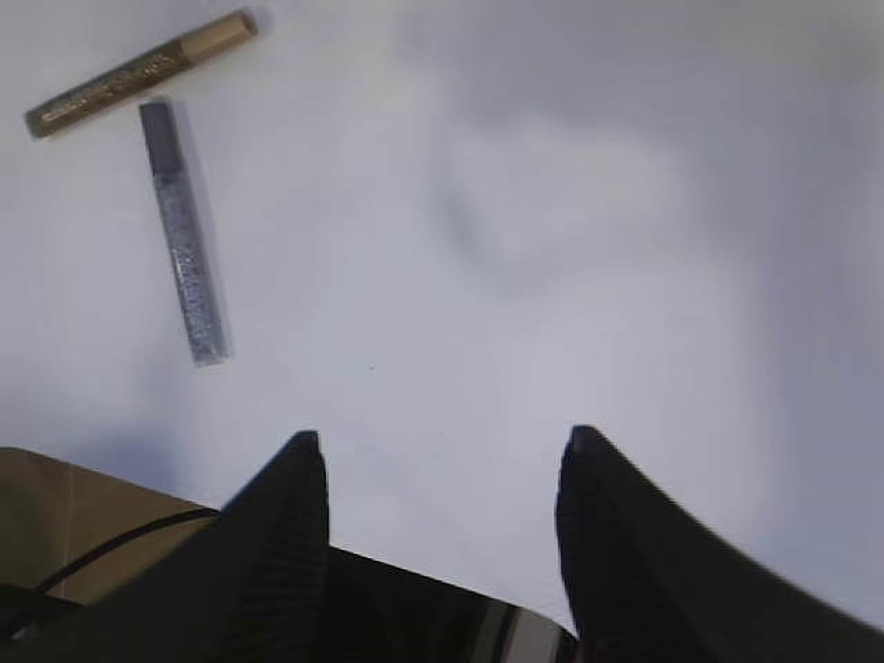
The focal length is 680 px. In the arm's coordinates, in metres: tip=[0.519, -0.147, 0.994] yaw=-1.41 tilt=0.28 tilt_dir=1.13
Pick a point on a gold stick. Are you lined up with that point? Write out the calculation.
Gold stick: at (140, 75)
Going straight down, the gripper lands at: (532, 249)
Error right in the picture ≈ -0.188 m
Error up in the picture ≈ 0.076 m
Picture right, in the arm's axes = (cos(yaw), sin(yaw)) = (cos(-1.41), sin(-1.41)) = (0.160, -0.987)
Picture up, in the arm's axes = (-sin(yaw), cos(yaw)) = (0.987, 0.160)
Move = error right · picture right + error up · picture up = -0.188 · (0.160, -0.987) + 0.076 · (0.987, 0.160) = (0.045, 0.198) m
Target = tip + move = (0.519, -0.147) + (0.045, 0.198) = (0.564, 0.051) m
Distance to move = √(0.045² + 0.198²) = 0.203 m
Lined up (within 0.02 m)? 0.203 ≥ 0.02, so no
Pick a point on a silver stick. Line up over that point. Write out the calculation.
Silver stick: at (185, 235)
Going straight down, the gripper lands at: (532, 249)
Error right in the picture ≈ -0.171 m
Error up in the picture ≈ 0.001 m
Picture right, in the arm's axes = (cos(yaw), sin(yaw)) = (cos(-1.41), sin(-1.41)) = (0.160, -0.987)
Picture up, in the arm's axes = (-sin(yaw), cos(yaw)) = (0.987, 0.160)
Move = error right · picture right + error up · picture up = -0.171 · (0.160, -0.987) + 0.001 · (0.987, 0.160) = (-0.026, 0.169) m
Target = tip + move = (0.519, -0.147) + (-0.026, 0.169) = (0.493, 0.022) m
Distance to move = √((-0.026)² + 0.169²) = 0.171 m
Already lined up (within 0.02 m)? 0.171 ≥ 0.02, so no
